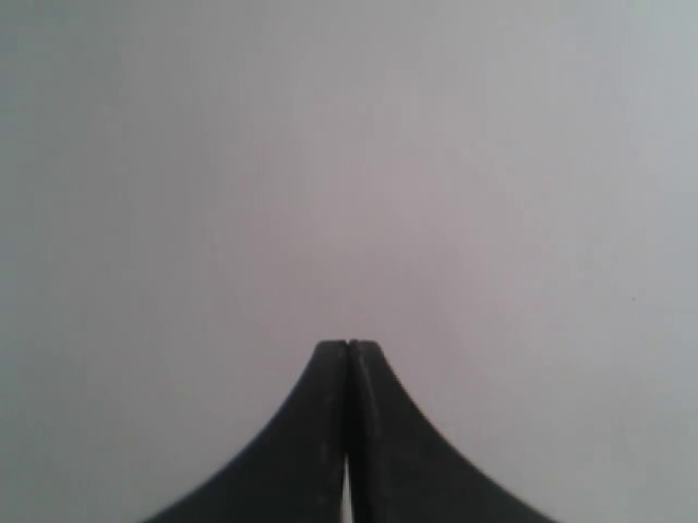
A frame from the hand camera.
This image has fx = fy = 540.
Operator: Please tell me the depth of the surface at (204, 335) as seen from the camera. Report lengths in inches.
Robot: 26.2 in.
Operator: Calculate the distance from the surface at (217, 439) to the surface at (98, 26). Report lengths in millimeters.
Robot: 523 mm.
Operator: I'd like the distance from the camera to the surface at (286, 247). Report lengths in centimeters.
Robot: 67.8 cm.
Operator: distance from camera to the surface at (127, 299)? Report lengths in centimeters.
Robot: 65.9 cm.
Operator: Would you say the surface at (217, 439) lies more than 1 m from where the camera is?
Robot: No.
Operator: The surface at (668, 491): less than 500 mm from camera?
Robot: No.
